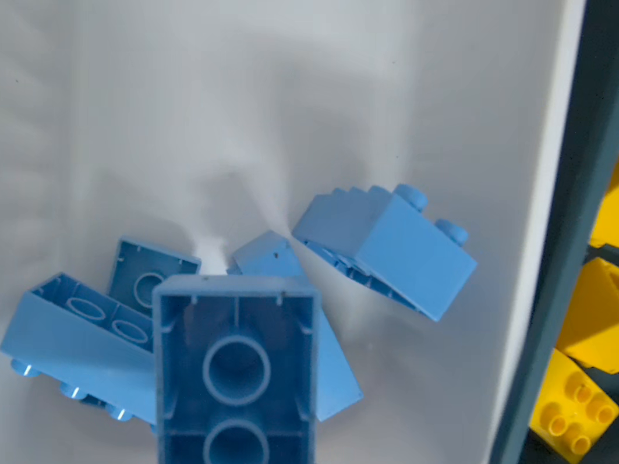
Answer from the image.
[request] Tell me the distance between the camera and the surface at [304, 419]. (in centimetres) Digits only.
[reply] 7.4
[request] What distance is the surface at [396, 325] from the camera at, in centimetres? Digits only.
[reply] 16.3
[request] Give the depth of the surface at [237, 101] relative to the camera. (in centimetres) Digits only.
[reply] 15.6
